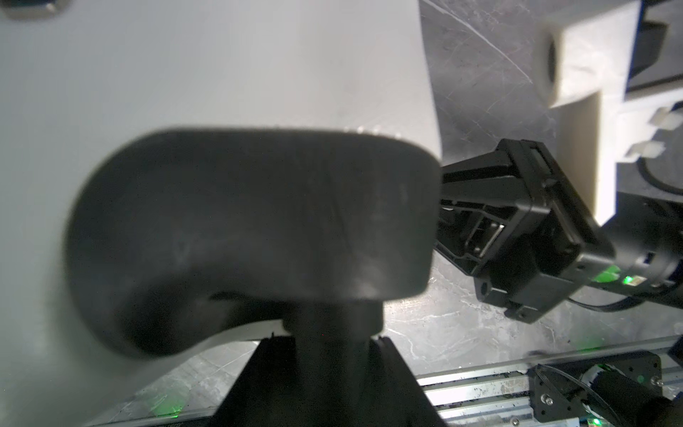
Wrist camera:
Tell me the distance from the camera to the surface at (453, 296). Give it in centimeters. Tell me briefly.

Roughly 33.9 centimeters.

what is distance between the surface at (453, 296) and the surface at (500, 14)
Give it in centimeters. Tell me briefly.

I get 37.8 centimeters.

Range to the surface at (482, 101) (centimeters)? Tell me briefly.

It's 33.4 centimeters away.

